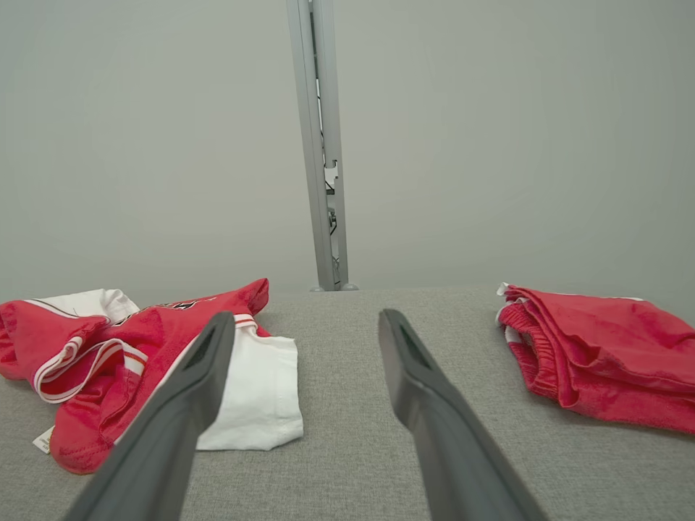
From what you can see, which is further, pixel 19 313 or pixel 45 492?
pixel 19 313

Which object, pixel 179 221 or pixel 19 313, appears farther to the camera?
pixel 179 221

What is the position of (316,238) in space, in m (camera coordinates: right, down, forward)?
(-0.066, -0.046, 0.754)

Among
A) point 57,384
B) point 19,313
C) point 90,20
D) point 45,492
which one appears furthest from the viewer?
point 90,20

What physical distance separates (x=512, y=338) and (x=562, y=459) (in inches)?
4.78

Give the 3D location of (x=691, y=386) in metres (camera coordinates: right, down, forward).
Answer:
(0.217, 0.079, 0.238)

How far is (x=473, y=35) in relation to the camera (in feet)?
2.056

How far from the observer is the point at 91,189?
71.0cm

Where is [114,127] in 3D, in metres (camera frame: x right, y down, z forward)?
(-0.457, -0.264, 0.668)

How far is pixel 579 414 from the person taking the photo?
0.258m

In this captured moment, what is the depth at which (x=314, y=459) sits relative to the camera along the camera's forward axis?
0.221 meters

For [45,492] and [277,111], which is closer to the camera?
[45,492]

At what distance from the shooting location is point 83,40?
2.014 feet

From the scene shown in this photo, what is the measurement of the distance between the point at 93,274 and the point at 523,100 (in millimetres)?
957

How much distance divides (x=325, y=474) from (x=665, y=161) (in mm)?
801

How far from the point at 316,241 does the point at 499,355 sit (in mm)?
493

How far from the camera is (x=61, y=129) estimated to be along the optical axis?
2.188 feet

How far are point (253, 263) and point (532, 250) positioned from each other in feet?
1.869

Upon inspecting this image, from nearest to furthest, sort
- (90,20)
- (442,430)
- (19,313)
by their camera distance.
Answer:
(442,430) → (19,313) → (90,20)

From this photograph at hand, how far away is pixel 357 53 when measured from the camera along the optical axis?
2.089 feet

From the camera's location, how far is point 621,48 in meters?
0.629

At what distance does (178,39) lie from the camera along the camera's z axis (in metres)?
0.618

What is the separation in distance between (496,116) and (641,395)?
21.42 inches
